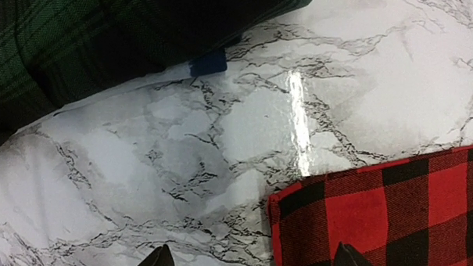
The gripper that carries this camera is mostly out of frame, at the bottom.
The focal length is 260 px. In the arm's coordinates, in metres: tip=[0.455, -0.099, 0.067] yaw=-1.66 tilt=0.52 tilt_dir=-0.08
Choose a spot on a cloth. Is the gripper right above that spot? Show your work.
Cloth: pixel (419, 216)
Going straight down, the gripper lands at: (254, 220)
Offset right in the image ~ 0.113 m
Offset up in the image ~ -0.007 m
Image right, in the arm's axes = (cos(yaw), sin(yaw)) = (cos(-1.66), sin(-1.66)) = (-0.089, -0.996)
Image up, in the arm's axes = (-sin(yaw), cos(yaw)) = (0.996, -0.089)
Move = offset right * image right + offset up * image up = 0.113 * (-0.089, -0.996) + (-0.007) * (0.996, -0.089) = (-0.017, -0.112) m
Target = tip + move = (0.455, -0.099) + (-0.017, -0.112) = (0.438, -0.211) m
Distance to move = sqrt((-0.017)**2 + (-0.112)**2) = 0.113 m
Lined up (within 0.02 m)? 0.113 >= 0.02, so no
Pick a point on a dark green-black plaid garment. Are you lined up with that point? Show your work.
Dark green-black plaid garment: pixel (101, 8)
Going straight down, the gripper lands at: (254, 220)
Offset right in the image ~ -0.063 m
Offset up in the image ~ 0.104 m
Image right, in the arm's axes = (cos(yaw), sin(yaw)) = (cos(-1.66), sin(-1.66)) = (-0.089, -0.996)
Image up, in the arm's axes = (-sin(yaw), cos(yaw)) = (0.996, -0.089)
Move = offset right * image right + offset up * image up = -0.063 * (-0.089, -0.996) + 0.104 * (0.996, -0.089) = (0.109, 0.053) m
Target = tip + move = (0.455, -0.099) + (0.109, 0.053) = (0.564, -0.046) m
Distance to move = sqrt(0.109**2 + 0.053**2) = 0.121 m
Lined up (within 0.02 m)? 0.121 >= 0.02, so no
